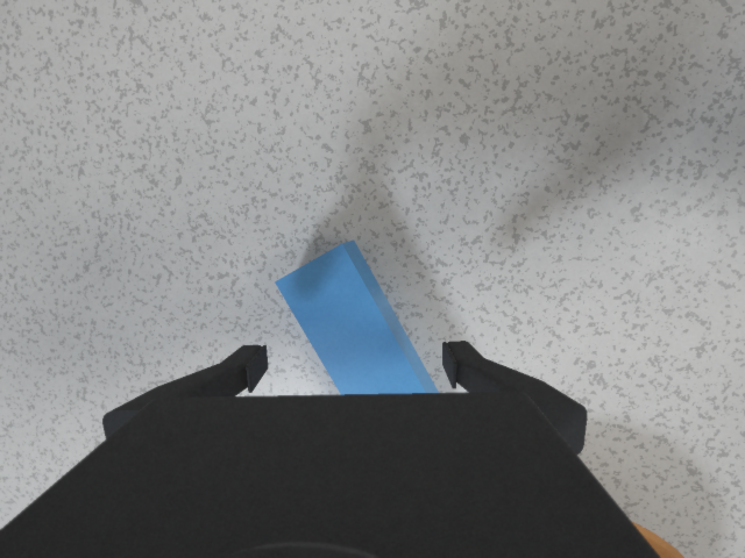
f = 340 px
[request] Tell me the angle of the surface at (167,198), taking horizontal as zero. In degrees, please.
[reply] approx. 0°
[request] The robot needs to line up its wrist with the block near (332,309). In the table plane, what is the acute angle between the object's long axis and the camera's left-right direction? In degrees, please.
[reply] approx. 61°
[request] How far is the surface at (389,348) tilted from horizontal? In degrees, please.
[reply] approx. 0°
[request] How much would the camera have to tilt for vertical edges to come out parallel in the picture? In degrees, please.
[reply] approx. 78°
